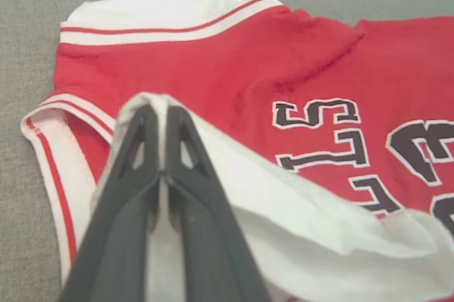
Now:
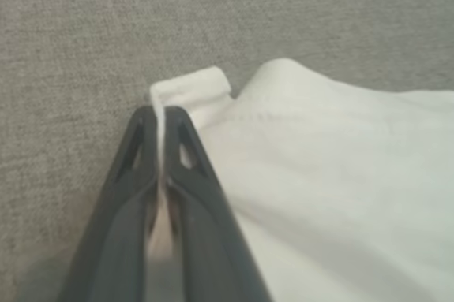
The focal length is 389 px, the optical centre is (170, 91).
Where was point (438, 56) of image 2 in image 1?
hidden
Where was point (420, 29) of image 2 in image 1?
hidden
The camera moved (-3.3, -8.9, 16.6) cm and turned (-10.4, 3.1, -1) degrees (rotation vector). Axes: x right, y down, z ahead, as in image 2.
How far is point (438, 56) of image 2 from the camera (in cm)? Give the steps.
Same point in image 1: hidden, so can't triangulate
Depth by eye ~ 15.1 cm
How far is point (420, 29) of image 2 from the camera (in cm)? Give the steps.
Same point in image 1: hidden, so can't triangulate
Depth by eye ~ 16.0 cm
